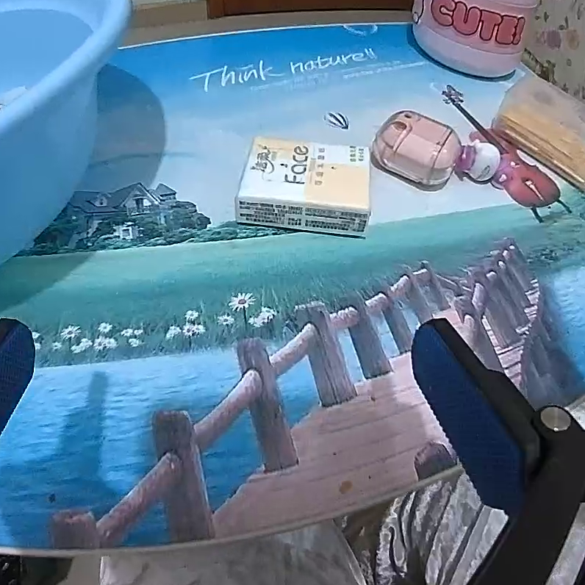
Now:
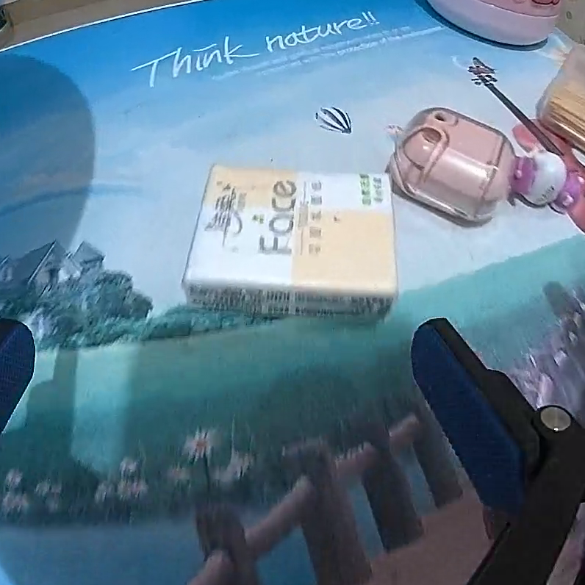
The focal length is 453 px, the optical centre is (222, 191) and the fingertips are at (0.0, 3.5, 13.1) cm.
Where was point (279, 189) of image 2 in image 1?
[297, 151]
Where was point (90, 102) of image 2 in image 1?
[159, 98]
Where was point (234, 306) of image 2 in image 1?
[267, 216]
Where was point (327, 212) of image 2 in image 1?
[327, 164]
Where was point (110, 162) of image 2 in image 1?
[177, 138]
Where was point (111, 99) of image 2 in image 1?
[175, 98]
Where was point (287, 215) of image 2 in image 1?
[302, 164]
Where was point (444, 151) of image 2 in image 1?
[408, 135]
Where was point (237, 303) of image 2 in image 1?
[269, 214]
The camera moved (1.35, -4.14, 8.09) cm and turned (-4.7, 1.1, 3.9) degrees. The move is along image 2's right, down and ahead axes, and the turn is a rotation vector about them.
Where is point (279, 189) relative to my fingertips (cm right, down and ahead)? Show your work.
Match in image 1: (297, 151)
Lens distortion: small
Without the rotation = (297, 151) rotated by (4.7, -1.1, -3.9) degrees = (285, 109)
Parallax in y = 109 - 189 = -80 px
Pixels from centre = 109 - 191 = -82 px
Depth = (focal length × move down - pixels from centre × move ahead) / parallax = (453 × (-4.14) - (-82) × 8.09) / (-80) = (-1875.42 - (-663.38)) / (-80) = -1212.04 / (-80) = 15.2 cm
Right of the camera = (x - centre x) × depth / focal length = (279 - 222) × 15.2 / 453 = 1.9 cm
Down from the camera = (y - centre y) × depth / focal length = (189 - 191) × 15.2 / 453 = -0.1 cm
From the fingertips = (right, down, depth) - fingertips = (1.9, -0.1, 15.2) - (0.0, 3.5, 13.1) = (1.9, -3.6, 2.1) cm
Between the fingers? no
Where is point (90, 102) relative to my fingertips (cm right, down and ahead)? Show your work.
Match in image 1: (159, 98)
Lens distortion: too large to triangulate
Estimated depth ≈ 22.7 cm
Right of the camera ≈ -6.9 cm
Down from the camera ≈ -4.6 cm
From the fingertips = (right, down, depth) - fingertips = (-6.9, -4.6, 22.7) - (0.0, 3.5, 13.1) = (-6.9, -8.1, 9.6) cm
Between the fingers? no
